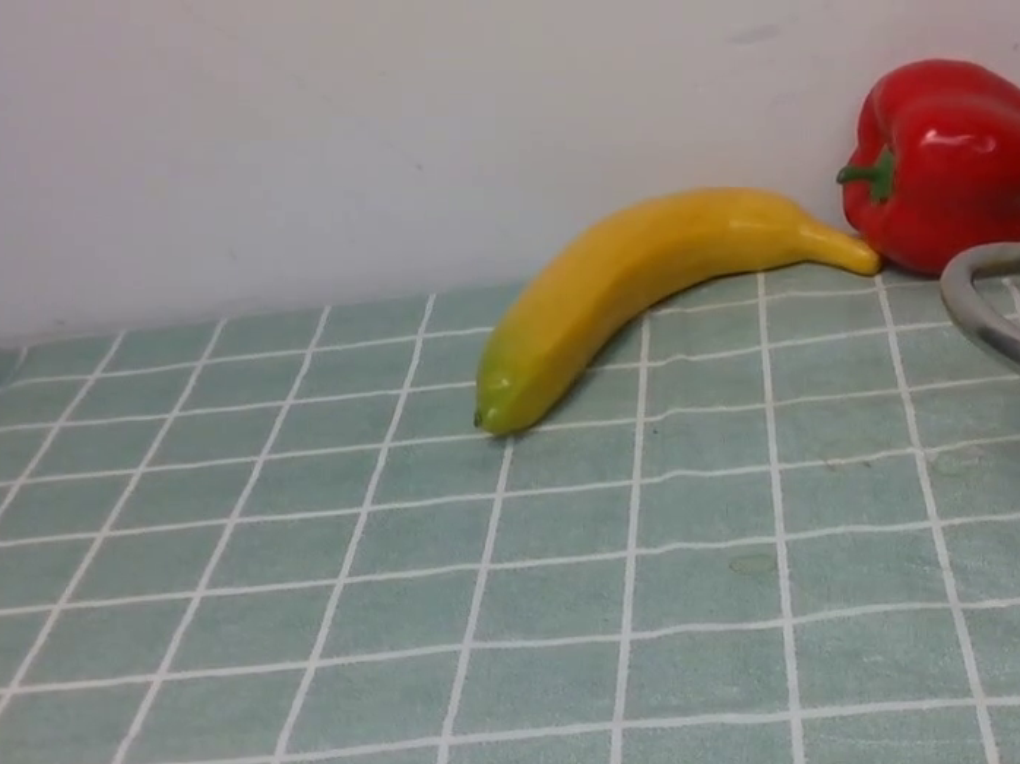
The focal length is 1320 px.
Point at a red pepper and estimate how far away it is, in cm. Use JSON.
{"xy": [963, 136], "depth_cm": 47.3}
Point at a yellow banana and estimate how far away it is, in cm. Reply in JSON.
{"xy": [690, 235], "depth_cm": 51.8}
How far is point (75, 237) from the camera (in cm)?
56.8
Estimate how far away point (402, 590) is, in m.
0.406
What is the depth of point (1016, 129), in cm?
47.7
